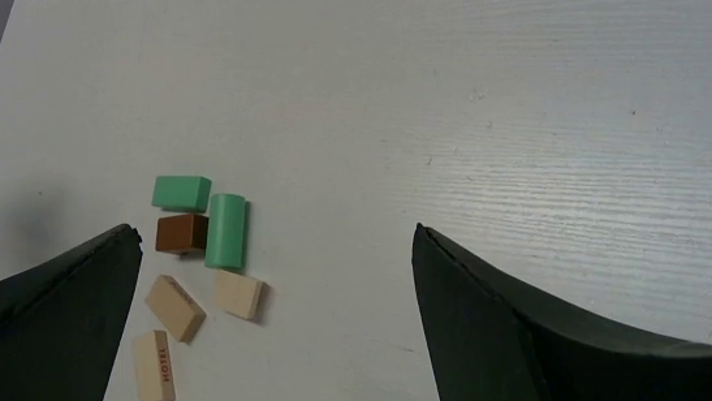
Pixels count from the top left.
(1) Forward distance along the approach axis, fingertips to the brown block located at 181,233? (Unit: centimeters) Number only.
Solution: 15.8
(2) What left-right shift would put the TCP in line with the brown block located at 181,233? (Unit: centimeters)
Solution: left 9.4
